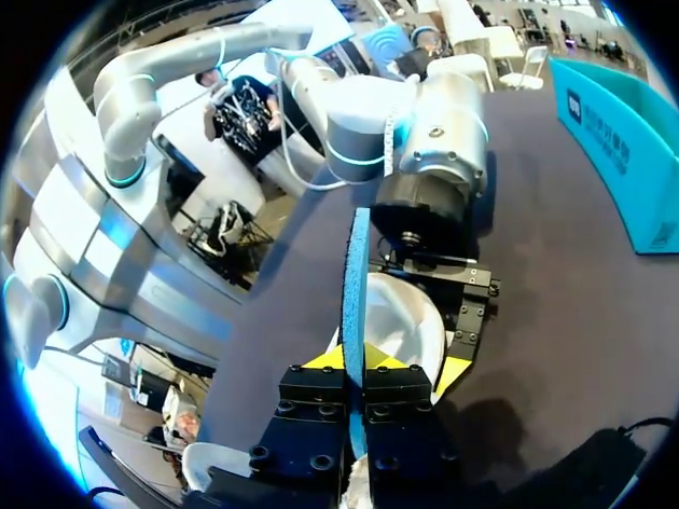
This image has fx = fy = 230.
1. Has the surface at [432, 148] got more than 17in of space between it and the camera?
Nope.
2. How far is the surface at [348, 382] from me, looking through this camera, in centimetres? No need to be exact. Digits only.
9
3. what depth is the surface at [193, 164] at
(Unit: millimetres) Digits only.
2181
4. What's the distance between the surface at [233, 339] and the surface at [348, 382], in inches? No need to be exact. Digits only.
15
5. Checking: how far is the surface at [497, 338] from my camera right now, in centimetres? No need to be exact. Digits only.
16
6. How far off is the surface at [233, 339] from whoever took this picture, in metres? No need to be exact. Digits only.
0.39
